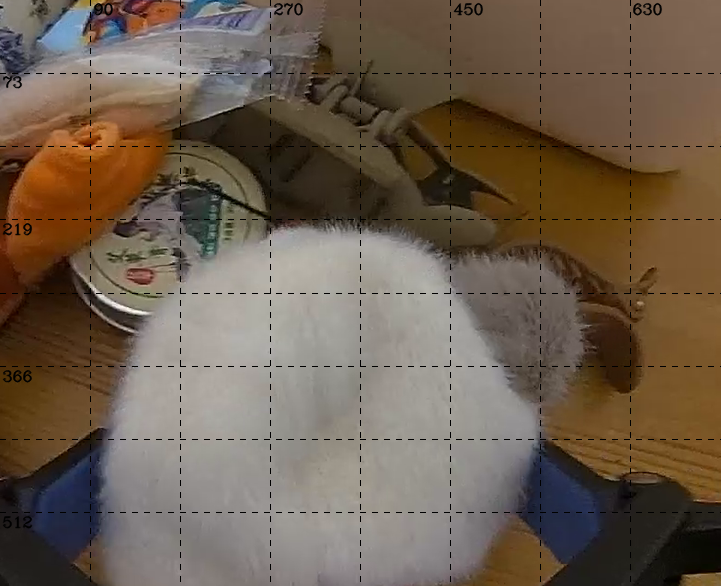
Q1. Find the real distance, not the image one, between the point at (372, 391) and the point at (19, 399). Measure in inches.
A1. 3.8 inches

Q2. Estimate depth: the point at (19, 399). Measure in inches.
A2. 6.1 inches

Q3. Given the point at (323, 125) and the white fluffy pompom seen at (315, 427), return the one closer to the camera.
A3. the white fluffy pompom seen at (315, 427)

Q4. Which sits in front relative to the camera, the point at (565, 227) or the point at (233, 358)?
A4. the point at (233, 358)

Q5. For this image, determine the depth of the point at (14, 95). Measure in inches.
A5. 6.0 inches

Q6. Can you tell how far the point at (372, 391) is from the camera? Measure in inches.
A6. 4.6 inches

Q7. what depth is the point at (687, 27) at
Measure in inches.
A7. 5.7 inches

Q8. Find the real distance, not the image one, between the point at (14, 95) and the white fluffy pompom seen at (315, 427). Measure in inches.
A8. 4.5 inches

